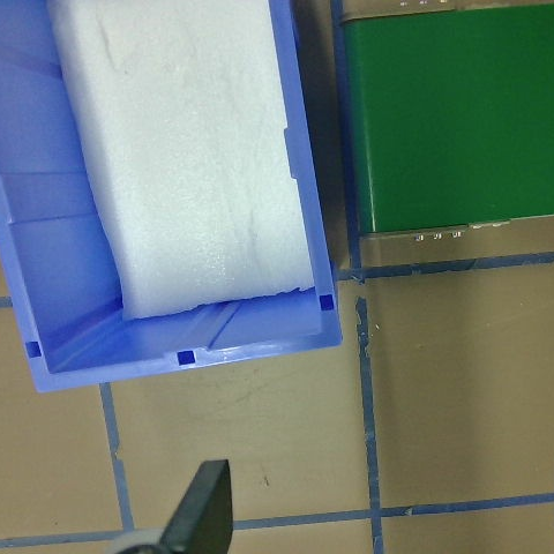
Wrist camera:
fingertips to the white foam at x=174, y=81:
36.2 cm
